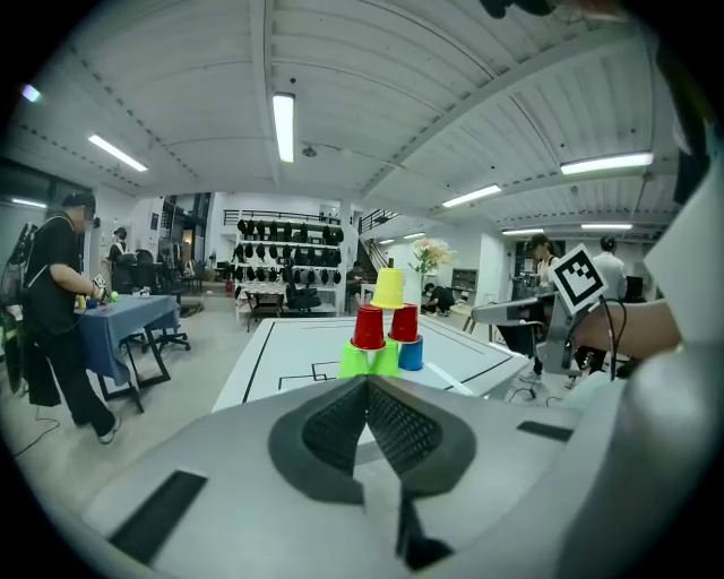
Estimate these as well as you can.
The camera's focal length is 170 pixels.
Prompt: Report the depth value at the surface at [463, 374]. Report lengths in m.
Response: ~0.354 m.

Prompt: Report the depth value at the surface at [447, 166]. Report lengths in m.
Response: ~2.311 m.

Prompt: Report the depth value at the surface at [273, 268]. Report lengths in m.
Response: ~2.882 m.

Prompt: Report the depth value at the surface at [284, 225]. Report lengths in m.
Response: ~2.867 m.

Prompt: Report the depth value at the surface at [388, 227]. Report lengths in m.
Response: ~4.901 m.

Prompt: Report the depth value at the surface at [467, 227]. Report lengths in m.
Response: ~4.337 m.

